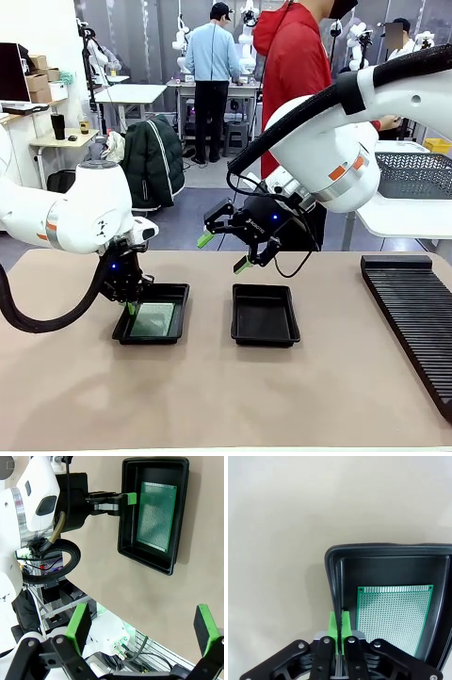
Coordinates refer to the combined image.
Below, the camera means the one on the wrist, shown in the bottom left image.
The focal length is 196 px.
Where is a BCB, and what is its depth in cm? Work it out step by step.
Location: (156, 516)
Endpoints: (151, 546), (159, 484)
Size in the image = √((159 - 151)² + (546 - 484)²) = 63 px
True size ≈ 11.9 cm
Depth = focal length × true size / size in the image = 196 × 11.9 / 63 = 37.0 cm
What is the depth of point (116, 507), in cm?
28.3
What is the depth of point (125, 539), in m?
0.392
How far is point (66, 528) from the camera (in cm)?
26.3
